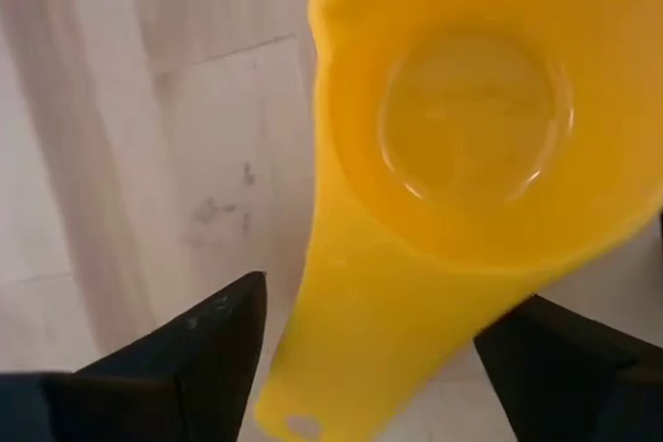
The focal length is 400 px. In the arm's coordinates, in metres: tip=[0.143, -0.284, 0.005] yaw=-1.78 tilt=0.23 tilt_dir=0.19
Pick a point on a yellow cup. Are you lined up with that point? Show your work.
Yellow cup: at (515, 111)
Where the gripper would land: (367, 283)
Error right in the picture ≈ 0.035 m
Error up in the picture ≈ 0.048 m
Picture right, in the arm's axes = (cos(yaw), sin(yaw)) = (cos(-1.78), sin(-1.78)) = (-0.208, -0.978)
Picture up, in the arm's axes = (-sin(yaw), cos(yaw)) = (0.978, -0.208)
Move = error right × picture right + error up × picture up = 0.035 × (-0.208, -0.978) + 0.048 × (0.978, -0.208) = (0.040, -0.044) m
New position = tip + move = (0.143, -0.284) + (0.040, -0.044) = (0.183, -0.328) m
Distance to move = √(0.040² + (-0.044)²) = 0.059 m
Lined up (within 0.02 m)? 0.059 ≥ 0.02, so no
